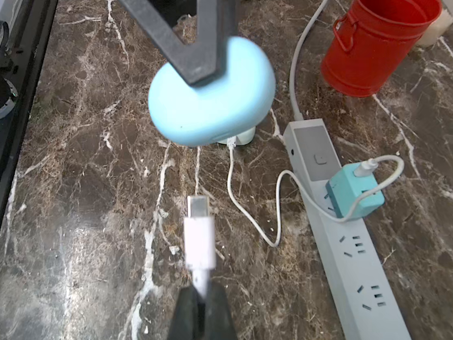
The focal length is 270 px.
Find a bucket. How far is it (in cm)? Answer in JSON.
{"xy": [396, 5], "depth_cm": 36.2}
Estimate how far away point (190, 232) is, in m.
0.10
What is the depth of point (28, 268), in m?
0.28
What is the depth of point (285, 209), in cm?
31.7
